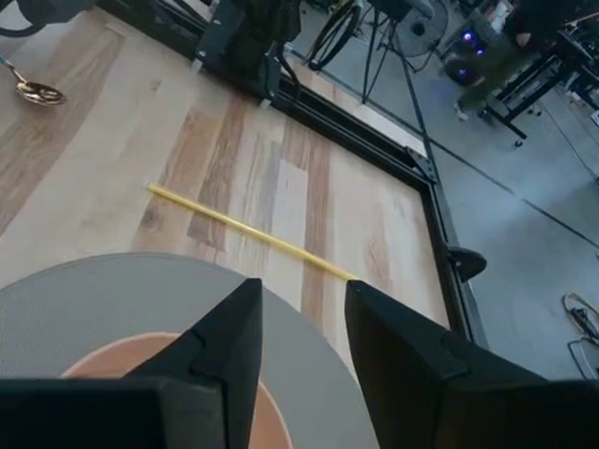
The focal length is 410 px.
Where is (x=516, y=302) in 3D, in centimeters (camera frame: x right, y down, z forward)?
(121.5, 44.1, 237.5)

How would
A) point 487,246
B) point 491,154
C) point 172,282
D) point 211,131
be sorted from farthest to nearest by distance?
point 491,154 → point 487,246 → point 211,131 → point 172,282

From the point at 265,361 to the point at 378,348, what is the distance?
27.3cm

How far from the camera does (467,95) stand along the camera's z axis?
158.76 inches

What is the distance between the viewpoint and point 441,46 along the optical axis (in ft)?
13.33

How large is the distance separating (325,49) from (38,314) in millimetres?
1345

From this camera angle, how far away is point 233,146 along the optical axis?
1.593ft

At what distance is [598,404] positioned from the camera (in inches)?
1.49

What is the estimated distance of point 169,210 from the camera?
0.37 metres

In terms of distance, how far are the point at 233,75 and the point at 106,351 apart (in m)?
0.43

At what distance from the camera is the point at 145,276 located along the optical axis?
319 millimetres

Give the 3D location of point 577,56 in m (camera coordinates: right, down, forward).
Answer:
(2.461, -1.494, 3.797)

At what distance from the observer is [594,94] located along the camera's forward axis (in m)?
4.35

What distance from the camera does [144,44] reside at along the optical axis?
515 mm

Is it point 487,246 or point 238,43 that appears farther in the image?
point 487,246

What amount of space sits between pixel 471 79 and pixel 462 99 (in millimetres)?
208

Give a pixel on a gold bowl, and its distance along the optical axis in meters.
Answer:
(36, 90), 0.365 meters

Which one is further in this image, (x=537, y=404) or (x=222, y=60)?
(x=222, y=60)
